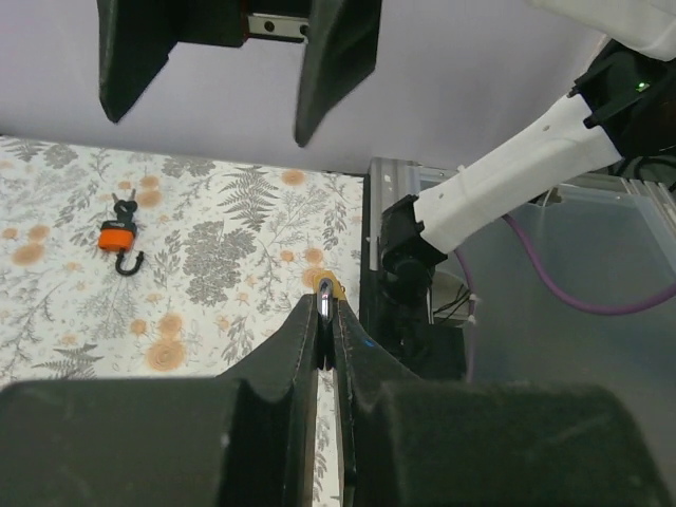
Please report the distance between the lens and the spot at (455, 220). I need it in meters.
0.448 m
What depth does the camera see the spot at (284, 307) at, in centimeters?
55.8 cm
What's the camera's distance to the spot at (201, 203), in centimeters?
66.6 cm
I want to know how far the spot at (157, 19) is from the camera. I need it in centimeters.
20.2 cm
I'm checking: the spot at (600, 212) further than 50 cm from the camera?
Yes
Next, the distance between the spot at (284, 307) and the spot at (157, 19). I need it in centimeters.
40.2 cm
